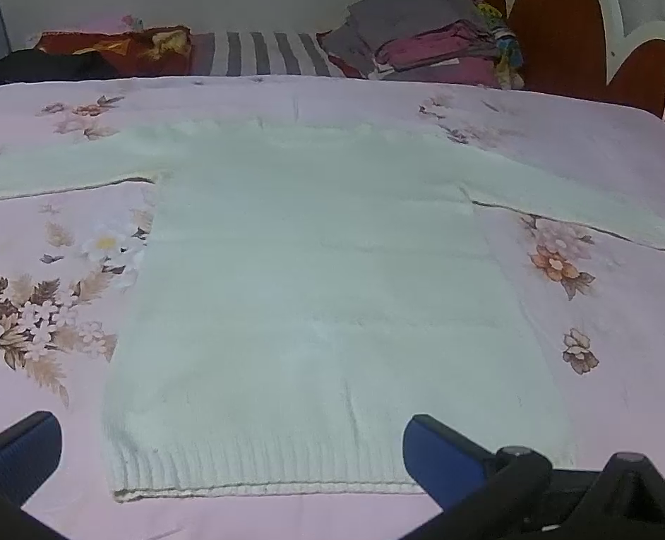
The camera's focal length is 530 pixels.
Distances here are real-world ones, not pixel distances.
the spot at (380,238)–the spot at (519,73) distance: 147.5cm
the spot at (460,406) distance from viewpoint: 37.6cm
measured depth of the spot at (519,73): 168.2cm
the spot at (86,308) or the spot at (373,25) in front: The spot at (86,308)
depth to the spot at (586,243): 57.7cm
far object the spot at (380,238) vs the spot at (68,51): The spot at (68,51)
the spot at (68,51) → the spot at (373,25) length: 104.9cm
Euclidean distance the spot at (586,243) to the spot at (86,308): 54.4cm
